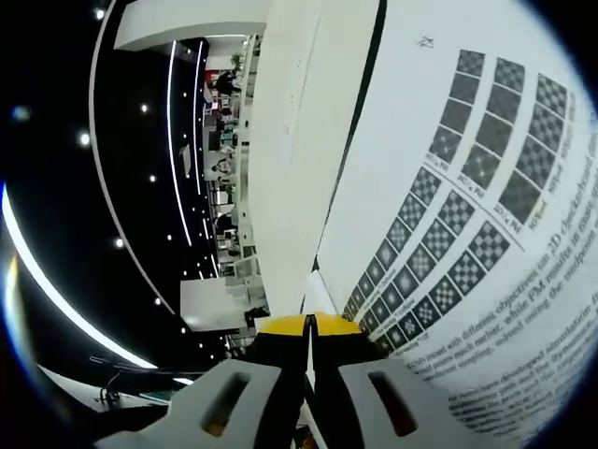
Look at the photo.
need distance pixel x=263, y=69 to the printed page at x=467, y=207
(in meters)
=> 0.623 meters
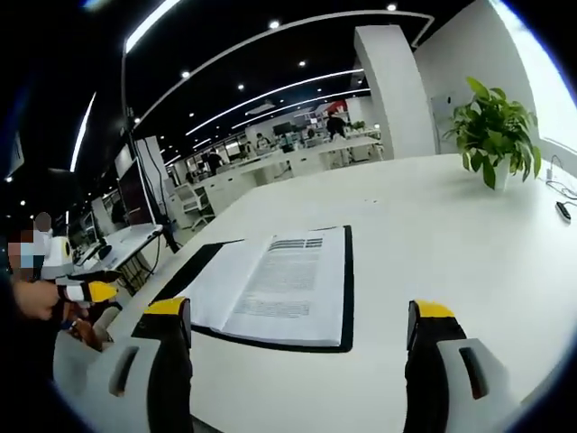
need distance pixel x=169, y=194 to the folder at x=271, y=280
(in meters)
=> 3.684 meters
